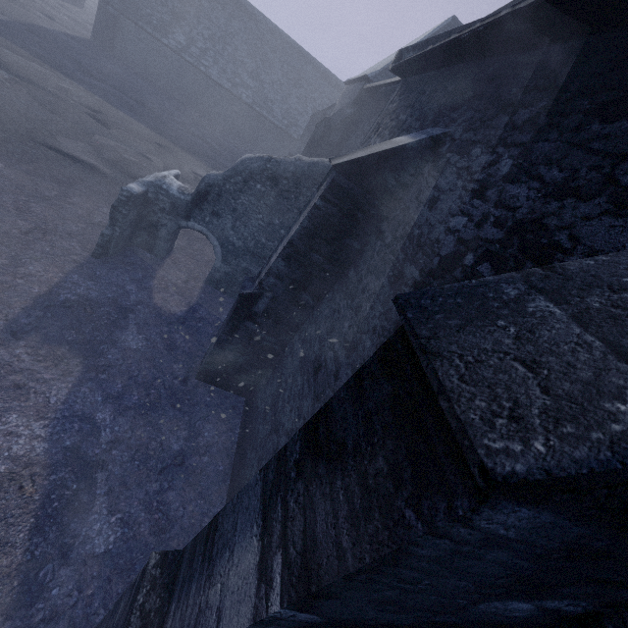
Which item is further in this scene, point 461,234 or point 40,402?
point 40,402

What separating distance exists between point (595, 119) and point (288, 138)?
29.6m

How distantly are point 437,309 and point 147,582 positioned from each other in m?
2.56

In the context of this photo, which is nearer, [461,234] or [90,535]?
[461,234]

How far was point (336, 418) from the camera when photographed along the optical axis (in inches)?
50.3

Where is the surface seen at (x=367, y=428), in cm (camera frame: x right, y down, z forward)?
(18, 39, 108)

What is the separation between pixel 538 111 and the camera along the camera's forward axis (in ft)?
9.03

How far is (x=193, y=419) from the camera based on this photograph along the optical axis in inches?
224

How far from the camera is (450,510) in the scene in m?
0.70

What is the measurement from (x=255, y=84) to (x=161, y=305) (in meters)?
27.4

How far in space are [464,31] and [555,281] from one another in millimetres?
4720

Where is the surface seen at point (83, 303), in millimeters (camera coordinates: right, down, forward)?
(-4534, -203, 6188)

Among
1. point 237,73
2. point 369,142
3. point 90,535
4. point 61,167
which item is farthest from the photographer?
point 237,73

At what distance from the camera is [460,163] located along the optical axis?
348cm

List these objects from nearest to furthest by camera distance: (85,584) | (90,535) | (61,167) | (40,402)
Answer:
(85,584) → (90,535) → (40,402) → (61,167)

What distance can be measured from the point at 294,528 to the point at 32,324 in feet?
20.6

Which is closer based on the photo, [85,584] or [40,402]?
[85,584]

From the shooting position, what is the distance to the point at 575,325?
0.83m

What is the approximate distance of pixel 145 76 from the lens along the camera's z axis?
25.1 metres

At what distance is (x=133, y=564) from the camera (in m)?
3.84

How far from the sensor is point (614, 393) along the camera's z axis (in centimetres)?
65

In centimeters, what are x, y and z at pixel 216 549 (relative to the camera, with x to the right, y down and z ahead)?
(-53, 128, 171)

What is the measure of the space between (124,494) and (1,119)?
11671 mm
